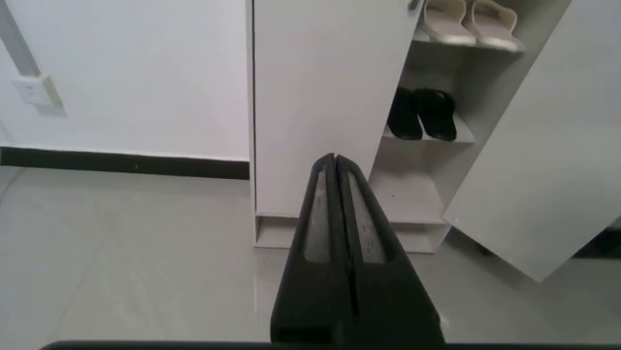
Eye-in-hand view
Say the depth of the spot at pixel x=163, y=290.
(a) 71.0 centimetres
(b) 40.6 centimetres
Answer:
(a) 71.0 centimetres
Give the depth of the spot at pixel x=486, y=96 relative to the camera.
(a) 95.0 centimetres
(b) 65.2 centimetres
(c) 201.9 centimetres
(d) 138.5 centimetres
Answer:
(b) 65.2 centimetres
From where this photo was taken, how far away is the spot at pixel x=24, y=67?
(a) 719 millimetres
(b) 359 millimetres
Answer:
(a) 719 millimetres
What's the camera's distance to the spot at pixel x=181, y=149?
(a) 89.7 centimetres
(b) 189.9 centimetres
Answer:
(a) 89.7 centimetres
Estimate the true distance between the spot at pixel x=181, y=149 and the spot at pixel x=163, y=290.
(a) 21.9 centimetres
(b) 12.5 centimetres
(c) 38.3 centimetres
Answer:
(c) 38.3 centimetres
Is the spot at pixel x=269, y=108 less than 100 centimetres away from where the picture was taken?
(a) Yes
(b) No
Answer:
(a) Yes
